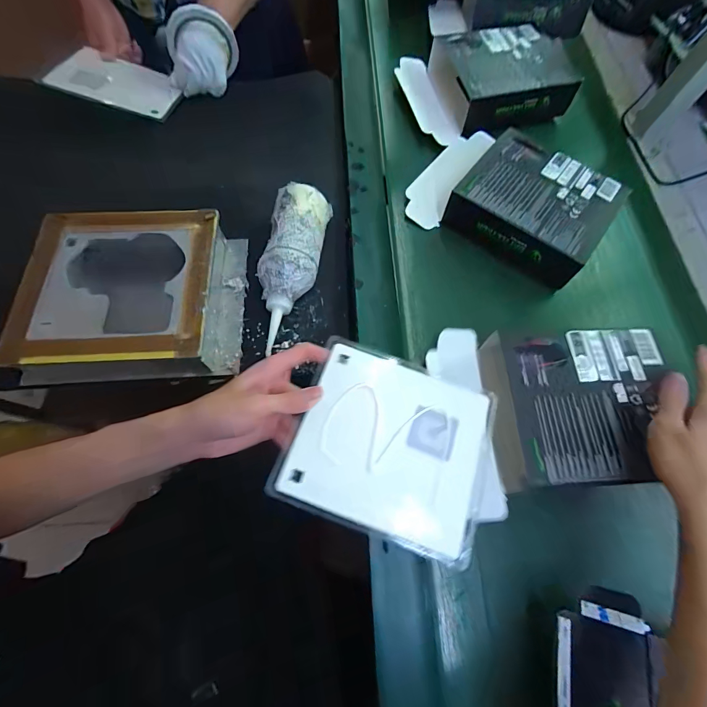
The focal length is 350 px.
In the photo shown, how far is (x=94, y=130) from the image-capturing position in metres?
0.538

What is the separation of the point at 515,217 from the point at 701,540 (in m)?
0.351

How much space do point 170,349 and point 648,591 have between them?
1.722 ft

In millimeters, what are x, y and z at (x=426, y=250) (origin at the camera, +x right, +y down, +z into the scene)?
(99, -139, 475)

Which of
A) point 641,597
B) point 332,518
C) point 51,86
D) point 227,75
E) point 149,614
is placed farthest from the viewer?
point 227,75

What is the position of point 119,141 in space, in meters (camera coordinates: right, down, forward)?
(-0.369, -0.334, 0.554)

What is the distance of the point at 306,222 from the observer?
0.431 m

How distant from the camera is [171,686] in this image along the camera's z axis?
0.332 meters

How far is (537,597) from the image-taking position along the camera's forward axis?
14.00 inches

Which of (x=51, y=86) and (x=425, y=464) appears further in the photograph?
(x=51, y=86)

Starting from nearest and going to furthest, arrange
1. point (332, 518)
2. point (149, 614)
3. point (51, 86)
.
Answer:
point (332, 518)
point (149, 614)
point (51, 86)

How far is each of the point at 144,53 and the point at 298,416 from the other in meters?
0.684

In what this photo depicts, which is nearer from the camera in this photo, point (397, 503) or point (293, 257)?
point (397, 503)

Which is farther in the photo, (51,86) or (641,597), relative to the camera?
(51,86)

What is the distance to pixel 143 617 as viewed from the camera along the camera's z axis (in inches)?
14.38

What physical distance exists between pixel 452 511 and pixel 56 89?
2.415 ft

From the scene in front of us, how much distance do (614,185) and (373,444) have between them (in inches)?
17.76

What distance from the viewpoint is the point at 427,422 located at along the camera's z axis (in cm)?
32.2

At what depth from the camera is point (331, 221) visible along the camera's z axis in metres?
0.500

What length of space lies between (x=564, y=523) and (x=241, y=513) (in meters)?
0.379

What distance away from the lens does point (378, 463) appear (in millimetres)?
305

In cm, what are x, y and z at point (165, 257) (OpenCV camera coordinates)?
(-26.0, -13.3, 48.7)

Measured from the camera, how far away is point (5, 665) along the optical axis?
1.021 feet
